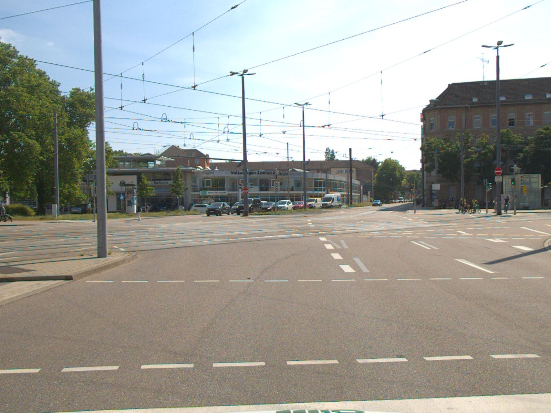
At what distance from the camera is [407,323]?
722 cm

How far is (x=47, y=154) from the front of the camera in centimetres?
6647

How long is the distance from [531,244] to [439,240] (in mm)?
3304

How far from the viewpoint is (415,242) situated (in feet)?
68.2

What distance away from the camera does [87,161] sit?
79.6 meters

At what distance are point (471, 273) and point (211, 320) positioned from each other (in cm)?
727

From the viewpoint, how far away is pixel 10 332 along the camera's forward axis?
671 centimetres

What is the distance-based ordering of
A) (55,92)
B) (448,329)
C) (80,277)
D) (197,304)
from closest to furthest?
1. (448,329)
2. (197,304)
3. (80,277)
4. (55,92)

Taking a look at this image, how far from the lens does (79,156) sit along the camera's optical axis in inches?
2867

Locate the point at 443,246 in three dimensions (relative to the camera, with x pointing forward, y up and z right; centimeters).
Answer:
(1919, -132, 582)

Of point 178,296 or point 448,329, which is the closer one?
point 448,329

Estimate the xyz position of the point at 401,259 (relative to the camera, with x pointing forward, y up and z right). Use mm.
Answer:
(15201, -1394, 3464)

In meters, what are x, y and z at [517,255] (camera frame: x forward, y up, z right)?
(16.53, -1.39, 7.26)

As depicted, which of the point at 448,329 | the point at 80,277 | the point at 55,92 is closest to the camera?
the point at 448,329

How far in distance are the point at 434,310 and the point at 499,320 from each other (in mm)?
987

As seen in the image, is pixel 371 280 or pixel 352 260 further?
pixel 352 260

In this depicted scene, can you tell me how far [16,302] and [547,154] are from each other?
7872 cm

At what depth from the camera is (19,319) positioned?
7.47 m

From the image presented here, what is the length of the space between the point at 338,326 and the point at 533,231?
2226 centimetres

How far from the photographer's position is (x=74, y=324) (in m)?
7.07

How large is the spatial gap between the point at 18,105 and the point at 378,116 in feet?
166

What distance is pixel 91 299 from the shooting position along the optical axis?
29.2 feet

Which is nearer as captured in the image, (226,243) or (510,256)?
(510,256)
